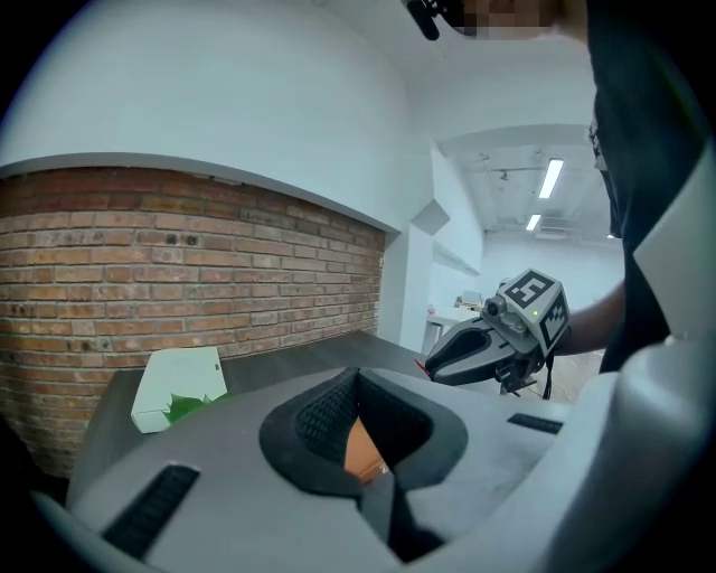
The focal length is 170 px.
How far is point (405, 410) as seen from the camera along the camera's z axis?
0.06m

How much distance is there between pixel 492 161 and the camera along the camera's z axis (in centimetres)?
208.5

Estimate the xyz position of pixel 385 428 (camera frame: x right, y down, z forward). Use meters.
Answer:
(0.014, 0.075, 0.073)

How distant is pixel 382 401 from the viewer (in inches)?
3.11

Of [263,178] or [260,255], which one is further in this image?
[260,255]

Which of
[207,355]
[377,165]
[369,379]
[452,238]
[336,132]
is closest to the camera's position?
[369,379]

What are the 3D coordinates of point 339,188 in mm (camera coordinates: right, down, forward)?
(-92, -456, 713)

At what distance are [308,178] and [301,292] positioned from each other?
51.2 cm

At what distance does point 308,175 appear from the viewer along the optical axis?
59.6cm

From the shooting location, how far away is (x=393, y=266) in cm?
119.8

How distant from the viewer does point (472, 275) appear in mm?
4502

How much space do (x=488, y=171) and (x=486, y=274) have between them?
141.31 inches

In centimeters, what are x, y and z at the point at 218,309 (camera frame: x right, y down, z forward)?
(-53.9, 8.6, 53.5)

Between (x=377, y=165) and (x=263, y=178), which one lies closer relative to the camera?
(x=263, y=178)

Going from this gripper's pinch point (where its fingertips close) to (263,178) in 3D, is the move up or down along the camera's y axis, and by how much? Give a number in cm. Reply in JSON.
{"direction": "up", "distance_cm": 44.0}

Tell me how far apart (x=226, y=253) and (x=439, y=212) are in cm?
129.2

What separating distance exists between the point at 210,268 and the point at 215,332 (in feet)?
0.82

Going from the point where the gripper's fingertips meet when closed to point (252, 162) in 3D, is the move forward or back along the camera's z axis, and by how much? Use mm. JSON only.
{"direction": "forward", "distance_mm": 329}

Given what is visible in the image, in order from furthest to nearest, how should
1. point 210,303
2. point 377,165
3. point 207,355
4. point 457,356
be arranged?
1. point 377,165
2. point 210,303
3. point 207,355
4. point 457,356

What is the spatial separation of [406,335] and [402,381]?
1.22 m

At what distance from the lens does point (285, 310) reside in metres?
0.74

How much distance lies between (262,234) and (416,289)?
106.7cm

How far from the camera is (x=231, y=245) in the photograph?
0.55m

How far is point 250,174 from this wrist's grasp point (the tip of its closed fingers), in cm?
67.6

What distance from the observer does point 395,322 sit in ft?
3.90

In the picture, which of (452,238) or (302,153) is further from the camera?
(452,238)

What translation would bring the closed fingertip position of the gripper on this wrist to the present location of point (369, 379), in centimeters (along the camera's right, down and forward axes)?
(-0.2, 0.3, -1.5)
